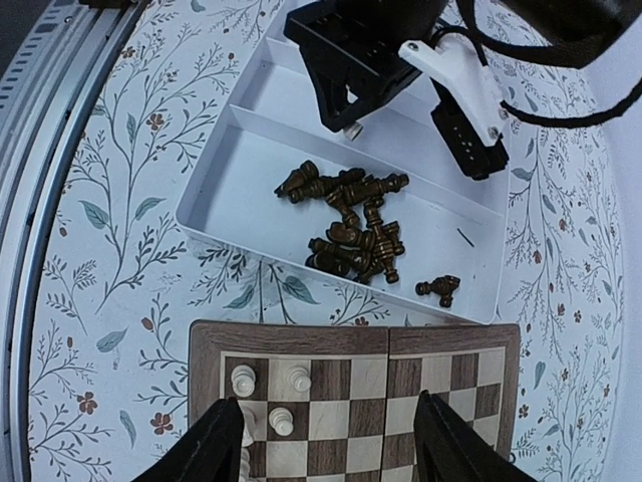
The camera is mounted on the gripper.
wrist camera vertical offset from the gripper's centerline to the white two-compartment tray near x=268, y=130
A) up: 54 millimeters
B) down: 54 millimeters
A) up: 54 millimeters
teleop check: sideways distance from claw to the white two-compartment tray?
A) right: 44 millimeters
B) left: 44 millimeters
B) left: 44 millimeters
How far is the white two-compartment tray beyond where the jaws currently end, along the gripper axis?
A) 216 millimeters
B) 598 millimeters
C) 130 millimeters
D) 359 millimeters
A) 216 millimeters
